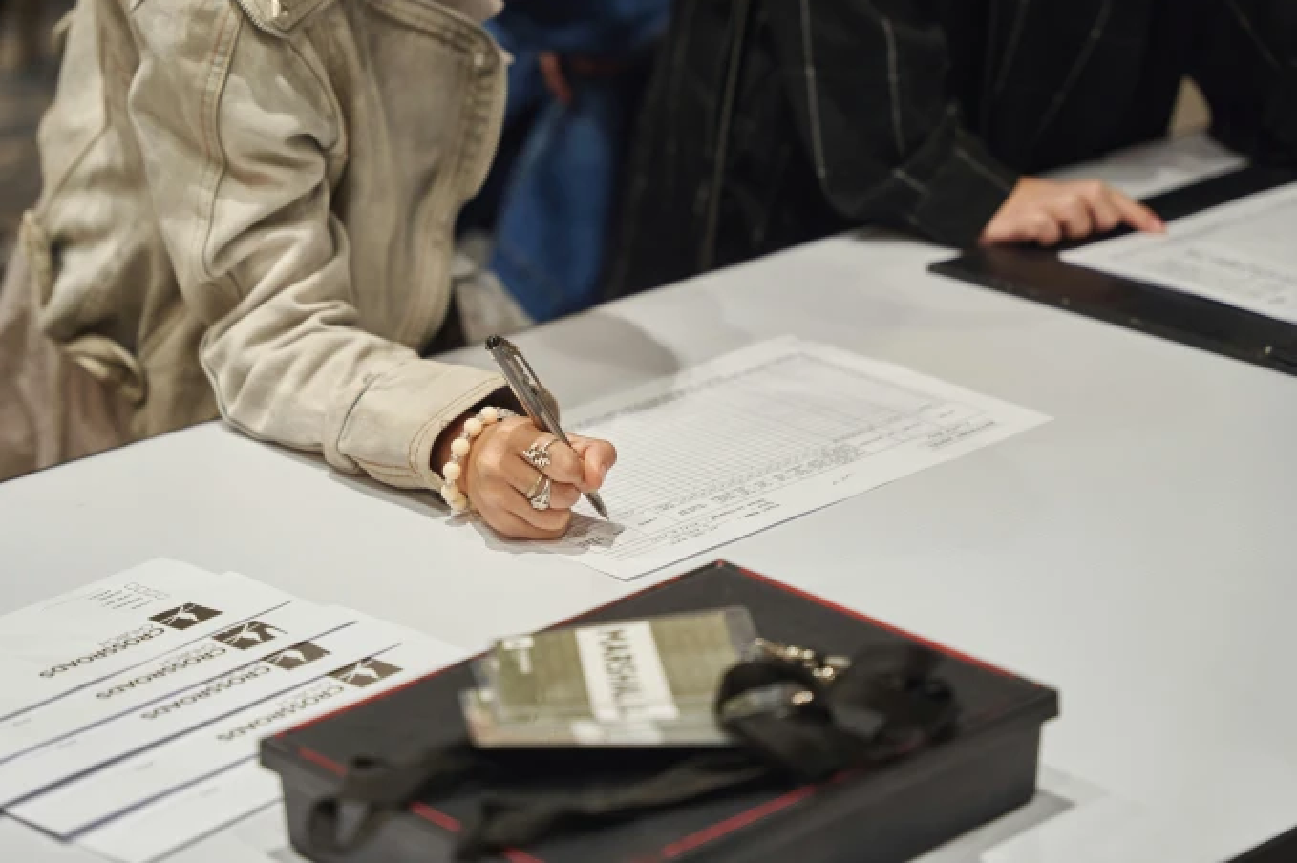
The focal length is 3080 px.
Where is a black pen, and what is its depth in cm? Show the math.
Position in the image: (533, 398)
Opposite edges: (495, 336), (610, 518)
Size in the image = sqrt((610 - 495)^2 + (518 - 336)^2) = 215 px
True size: about 11.2 cm
Depth = focal length * true size / size in the image = 3080 * 11.2 / 215 = 160.4 cm
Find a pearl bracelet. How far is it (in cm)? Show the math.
Position in the image: (461, 457)
Opposite edges: (451, 512), (488, 407)
Size in the image = sqrt((488 - 451)^2 + (512 - 407)^2) = 111 px
True size: about 5.8 cm
Depth = focal length * true size / size in the image = 3080 * 5.8 / 111 = 160.9 cm
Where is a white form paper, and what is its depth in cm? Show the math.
Position in the image: (765, 449)
Opposite edges: (535, 545), (1040, 415)
Size in the image = sqrt((1040 - 535)^2 + (545 - 415)^2) = 521 px
True size: about 29.1 cm
Depth = focal length * true size / size in the image = 3080 * 29.1 / 521 = 172.0 cm
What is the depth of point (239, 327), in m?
1.70
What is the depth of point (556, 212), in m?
2.71
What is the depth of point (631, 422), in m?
1.75
